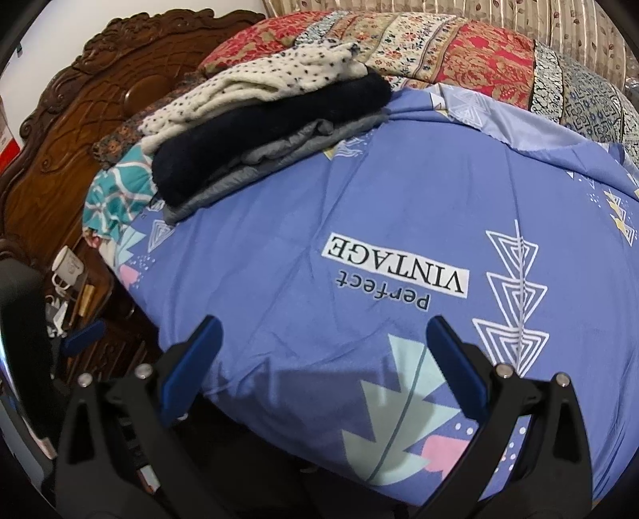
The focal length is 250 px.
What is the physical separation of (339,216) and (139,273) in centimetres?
36.6

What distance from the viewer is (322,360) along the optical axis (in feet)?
0.71

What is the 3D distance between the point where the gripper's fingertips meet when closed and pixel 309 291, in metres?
0.13

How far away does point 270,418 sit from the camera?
19.2 cm

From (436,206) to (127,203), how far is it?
0.62 metres

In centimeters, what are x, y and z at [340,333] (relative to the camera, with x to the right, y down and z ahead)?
(1.7, 7.8, 23.0)

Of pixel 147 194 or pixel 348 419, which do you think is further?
pixel 147 194

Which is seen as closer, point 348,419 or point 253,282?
point 348,419

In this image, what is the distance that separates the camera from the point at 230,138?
35.4 centimetres

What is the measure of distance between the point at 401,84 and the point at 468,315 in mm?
509

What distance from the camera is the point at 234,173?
39.7cm

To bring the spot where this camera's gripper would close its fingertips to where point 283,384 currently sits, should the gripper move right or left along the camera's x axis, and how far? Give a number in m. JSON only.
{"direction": "left", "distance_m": 0.039}

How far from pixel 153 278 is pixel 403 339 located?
0.38 metres

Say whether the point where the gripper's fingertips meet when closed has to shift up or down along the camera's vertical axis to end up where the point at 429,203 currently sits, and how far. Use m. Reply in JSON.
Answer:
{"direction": "up", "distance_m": 0.103}

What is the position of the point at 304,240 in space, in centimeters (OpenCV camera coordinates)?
(-2.2, -1.5, 30.3)

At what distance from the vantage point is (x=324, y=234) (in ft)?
0.99

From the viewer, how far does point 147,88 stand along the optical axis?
1.966ft

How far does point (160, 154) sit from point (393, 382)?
1.613ft

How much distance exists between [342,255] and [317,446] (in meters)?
0.21

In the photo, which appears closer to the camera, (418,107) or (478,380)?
(478,380)

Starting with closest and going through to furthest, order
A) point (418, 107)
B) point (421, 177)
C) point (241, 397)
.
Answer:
point (241, 397), point (421, 177), point (418, 107)

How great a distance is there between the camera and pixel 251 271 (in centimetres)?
29.4

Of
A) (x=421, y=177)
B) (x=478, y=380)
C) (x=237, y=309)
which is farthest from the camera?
(x=421, y=177)

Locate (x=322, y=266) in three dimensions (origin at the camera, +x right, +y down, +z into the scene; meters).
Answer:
(0.000, 0.015, 0.277)

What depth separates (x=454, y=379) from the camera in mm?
81

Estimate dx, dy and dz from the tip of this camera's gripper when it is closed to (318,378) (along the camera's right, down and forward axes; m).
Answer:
(-0.005, 0.080, 0.078)

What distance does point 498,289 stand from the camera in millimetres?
219
